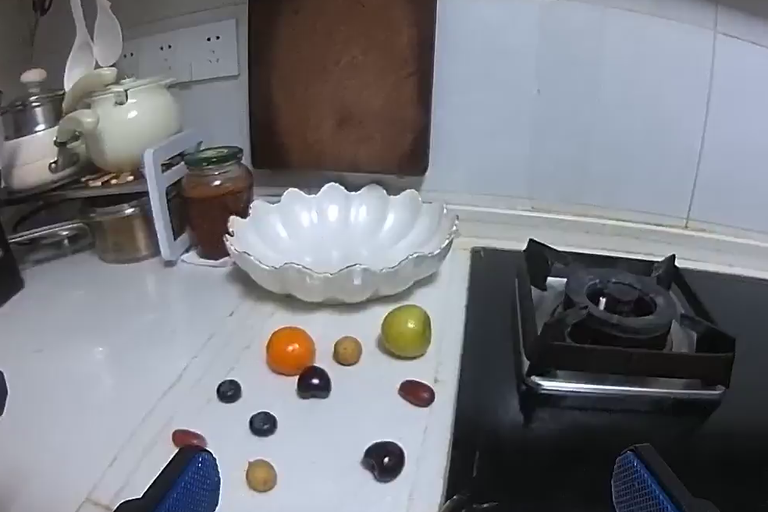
(1) Quick check: width of the green apple near (x=406, y=331)? Report lengths in millimetres.
Solution: 47
(2) What's the spatial distance between the black gas stove near (x=628, y=329) and the empty white shell-shaped bowl near (x=343, y=243)? Report lengths in millimetres.
Solution: 401
